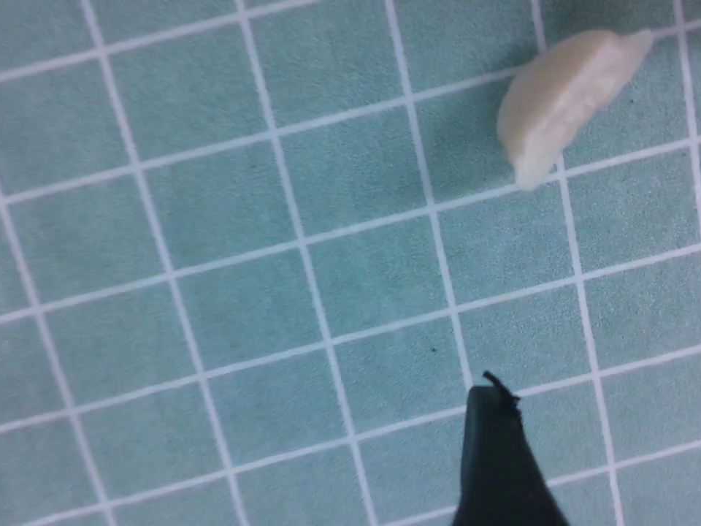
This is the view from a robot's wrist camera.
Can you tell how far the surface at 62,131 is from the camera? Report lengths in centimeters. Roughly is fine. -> 22 cm.
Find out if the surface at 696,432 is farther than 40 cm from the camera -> Nope.
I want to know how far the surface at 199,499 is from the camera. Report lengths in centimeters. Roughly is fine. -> 25 cm.
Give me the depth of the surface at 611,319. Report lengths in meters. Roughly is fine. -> 0.24 m.
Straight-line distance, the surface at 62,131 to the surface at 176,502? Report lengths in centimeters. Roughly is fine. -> 14 cm.
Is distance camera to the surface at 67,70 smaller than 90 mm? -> Nope.
